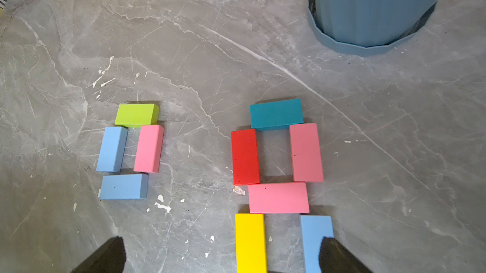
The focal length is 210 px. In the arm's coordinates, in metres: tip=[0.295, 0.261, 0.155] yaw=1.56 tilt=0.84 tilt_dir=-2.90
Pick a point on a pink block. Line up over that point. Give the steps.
Pink block: pixel (273, 198)
Where the gripper would land: (251, 227)
Offset right in the picture ≈ 0.024 m
Offset up in the picture ≈ 0.027 m
Picture right, in the arm's axes = (cos(yaw), sin(yaw)) = (cos(1.56), sin(1.56)) = (0.011, 1.000)
Picture up, in the arm's axes = (-sin(yaw), cos(yaw)) = (-1.000, 0.011)
Move = offset right × picture right + offset up × picture up = 0.024 × (0.011, 1.000) + 0.027 × (-1.000, 0.011) = (-0.027, 0.024) m
New position = tip + move = (0.295, 0.261) + (-0.027, 0.024) = (0.268, 0.285) m
Length of the move = √((-0.027)² + 0.024²) = 0.036 m
Already lined up (within 0.02 m)? 0.036 ≥ 0.02, so no
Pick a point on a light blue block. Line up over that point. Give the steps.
Light blue block: pixel (120, 187)
Where the gripper would land: (251, 227)
Offset right in the picture ≈ -0.165 m
Offset up in the picture ≈ 0.041 m
Picture right, in the arm's axes = (cos(yaw), sin(yaw)) = (cos(1.56), sin(1.56)) = (0.011, 1.000)
Picture up, in the arm's axes = (-sin(yaw), cos(yaw)) = (-1.000, 0.011)
Move = offset right × picture right + offset up × picture up = -0.165 × (0.011, 1.000) + 0.041 × (-1.000, 0.011) = (-0.043, -0.165) m
New position = tip + move = (0.295, 0.261) + (-0.043, -0.165) = (0.252, 0.096) m
Length of the move = √((-0.043)² + (-0.165)²) = 0.171 m
Already lined up (within 0.02 m)? 0.171 ≥ 0.02, so no
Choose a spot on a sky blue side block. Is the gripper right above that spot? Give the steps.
Sky blue side block: pixel (116, 133)
Where the gripper would land: (251, 227)
Offset right in the picture ≈ -0.184 m
Offset up in the picture ≈ 0.111 m
Picture right, in the arm's axes = (cos(yaw), sin(yaw)) = (cos(1.56), sin(1.56)) = (0.011, 1.000)
Picture up, in the arm's axes = (-sin(yaw), cos(yaw)) = (-1.000, 0.011)
Move = offset right × picture right + offset up × picture up = -0.184 × (0.011, 1.000) + 0.111 × (-1.000, 0.011) = (-0.113, -0.183) m
New position = tip + move = (0.295, 0.261) + (-0.113, -0.183) = (0.182, 0.078) m
Length of the move = √((-0.113)² + (-0.183)²) = 0.215 m
Lined up (within 0.02 m)? 0.215 ≥ 0.02, so no
